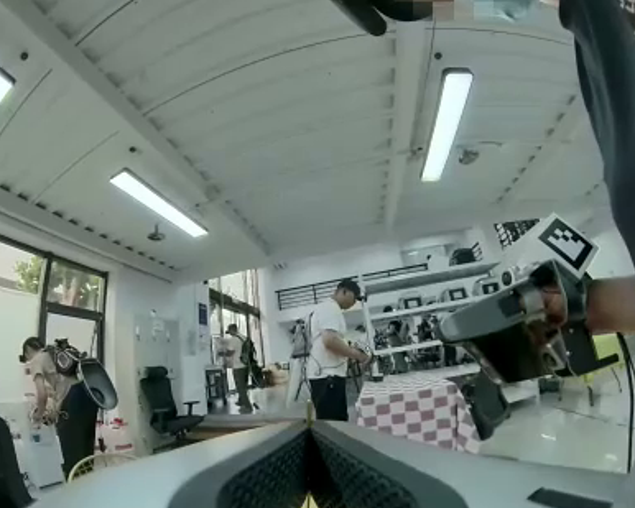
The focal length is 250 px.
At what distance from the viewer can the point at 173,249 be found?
388.3cm

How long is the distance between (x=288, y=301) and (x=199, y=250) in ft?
6.756

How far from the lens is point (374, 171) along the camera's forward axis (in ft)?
9.946

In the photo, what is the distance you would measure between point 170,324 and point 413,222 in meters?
4.469

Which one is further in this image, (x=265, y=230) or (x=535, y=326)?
(x=265, y=230)

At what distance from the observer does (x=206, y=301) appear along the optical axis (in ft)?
17.112

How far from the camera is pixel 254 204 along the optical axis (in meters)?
3.272

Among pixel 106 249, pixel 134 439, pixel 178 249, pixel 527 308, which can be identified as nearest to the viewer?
pixel 527 308

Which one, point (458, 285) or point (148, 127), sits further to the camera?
point (458, 285)

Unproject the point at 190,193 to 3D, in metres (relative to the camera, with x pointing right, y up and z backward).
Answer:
(-1.467, 0.754, -2.742)

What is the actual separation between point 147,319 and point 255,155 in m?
2.743

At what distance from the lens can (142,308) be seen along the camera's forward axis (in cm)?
363.8

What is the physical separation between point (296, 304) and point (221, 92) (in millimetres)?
4010

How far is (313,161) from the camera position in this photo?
274.9cm

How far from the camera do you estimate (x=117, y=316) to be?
306.6 cm

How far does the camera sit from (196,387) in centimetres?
359.8

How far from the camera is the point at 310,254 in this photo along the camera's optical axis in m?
4.387

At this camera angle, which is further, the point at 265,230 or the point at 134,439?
the point at 265,230

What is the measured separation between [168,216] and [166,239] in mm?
1466

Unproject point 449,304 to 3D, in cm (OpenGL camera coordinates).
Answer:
(181.3, -64.0, -312.3)

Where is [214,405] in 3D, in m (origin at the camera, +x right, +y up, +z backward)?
(-2.195, -3.128, -4.342)

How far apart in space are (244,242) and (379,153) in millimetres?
2299

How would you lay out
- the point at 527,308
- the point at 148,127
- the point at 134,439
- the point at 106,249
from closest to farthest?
1. the point at 527,308
2. the point at 148,127
3. the point at 134,439
4. the point at 106,249
